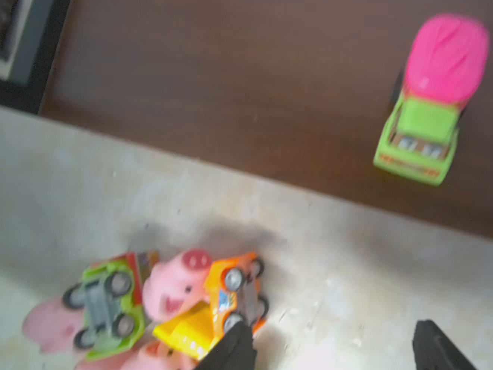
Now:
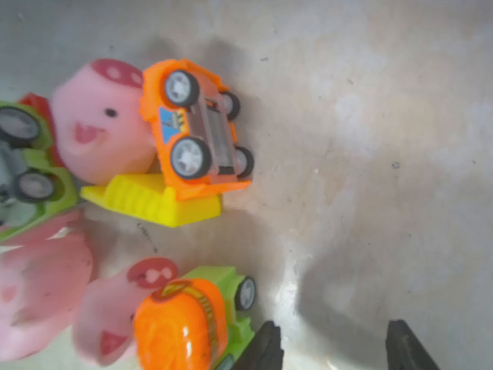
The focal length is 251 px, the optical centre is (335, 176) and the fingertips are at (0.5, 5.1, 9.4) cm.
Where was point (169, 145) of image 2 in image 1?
[223, 315]
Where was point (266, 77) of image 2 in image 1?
[284, 253]
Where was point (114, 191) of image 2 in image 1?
[178, 334]
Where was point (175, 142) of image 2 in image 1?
[227, 315]
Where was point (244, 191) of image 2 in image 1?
[260, 328]
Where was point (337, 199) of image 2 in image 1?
[323, 342]
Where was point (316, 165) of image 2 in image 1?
[311, 316]
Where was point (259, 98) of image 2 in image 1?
[277, 265]
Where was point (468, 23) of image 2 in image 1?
[412, 248]
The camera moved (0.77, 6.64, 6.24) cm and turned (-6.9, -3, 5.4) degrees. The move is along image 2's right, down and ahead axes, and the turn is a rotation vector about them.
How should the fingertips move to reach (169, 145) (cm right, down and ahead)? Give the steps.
In image 1: (223, 315)
Lens distortion: small, but non-square pixels can throw off triangulation
Depth by eye ≈ 8.2 cm
Right of the camera = (x − centre x) × depth / focal length = (169 − 335) × 8.2 / 251 = -5.4 cm
Down from the camera = (y − centre y) × depth / focal length = (145 − 176) × 8.2 / 251 = -1.0 cm
From the fingertips = (right, down, depth) − fingertips = (-5.4, -1.0, 8.2) − (0.5, 5.1, 9.4) = (-5.9, -6.1, -1.2) cm
If I closed now, would that point be between the fingertips? no
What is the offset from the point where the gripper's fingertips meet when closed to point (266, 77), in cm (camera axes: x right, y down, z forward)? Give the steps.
In image 1: (284, 253)
Lens distortion: small, but non-square pixels can throw off triangulation
Depth by eye ≈ 10.3 cm
Right of the camera ≈ -2.8 cm
Down from the camera ≈ -3.8 cm
From the fingertips = (right, down, depth) − fingertips = (-2.8, -3.8, 10.3) − (0.5, 5.1, 9.4) = (-3.3, -8.9, 0.9) cm
If I closed now, would that point be between the fingertips? no
